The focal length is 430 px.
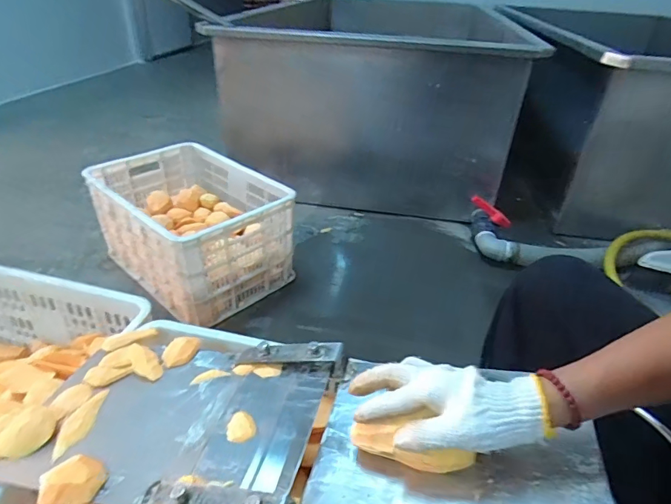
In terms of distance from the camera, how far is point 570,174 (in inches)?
60.59

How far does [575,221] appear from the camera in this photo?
4.979 feet

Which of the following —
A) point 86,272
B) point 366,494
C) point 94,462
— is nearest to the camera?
point 366,494

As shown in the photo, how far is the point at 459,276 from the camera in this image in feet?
4.919

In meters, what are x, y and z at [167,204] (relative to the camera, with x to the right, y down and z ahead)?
(-0.519, -0.147, 1.333)

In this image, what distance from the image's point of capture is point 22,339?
0.898m

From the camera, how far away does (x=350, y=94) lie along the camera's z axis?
1395mm

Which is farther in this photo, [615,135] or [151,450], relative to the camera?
[615,135]

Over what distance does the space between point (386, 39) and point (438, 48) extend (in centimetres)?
15.2

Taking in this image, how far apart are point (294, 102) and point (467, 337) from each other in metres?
1.046

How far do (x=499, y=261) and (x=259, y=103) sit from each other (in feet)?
3.058

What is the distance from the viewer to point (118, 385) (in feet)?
1.855

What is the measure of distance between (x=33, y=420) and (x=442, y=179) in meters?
1.326

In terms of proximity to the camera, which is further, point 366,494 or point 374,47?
point 374,47

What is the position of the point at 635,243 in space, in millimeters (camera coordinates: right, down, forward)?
(954, -26, 1373)

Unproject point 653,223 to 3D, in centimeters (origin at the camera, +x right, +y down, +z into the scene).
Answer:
(107.6, -9.5, 146.3)

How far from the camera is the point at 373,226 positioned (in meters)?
1.520

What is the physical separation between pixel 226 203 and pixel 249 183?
11.8cm

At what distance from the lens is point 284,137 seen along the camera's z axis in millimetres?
1477

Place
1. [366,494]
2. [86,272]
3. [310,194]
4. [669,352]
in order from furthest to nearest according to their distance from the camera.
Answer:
[310,194], [86,272], [366,494], [669,352]

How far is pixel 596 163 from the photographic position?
54.84 inches

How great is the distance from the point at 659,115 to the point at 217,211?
1.331m

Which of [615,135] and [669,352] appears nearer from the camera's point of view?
[669,352]
